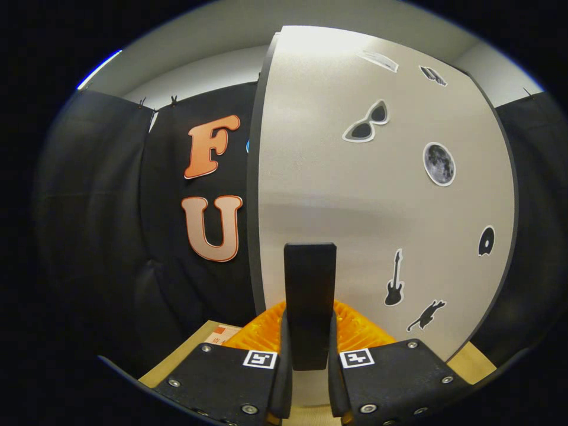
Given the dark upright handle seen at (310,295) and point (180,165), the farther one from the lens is point (180,165).
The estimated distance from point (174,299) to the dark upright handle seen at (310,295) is 38.0 inches.
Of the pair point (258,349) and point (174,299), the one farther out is point (174,299).
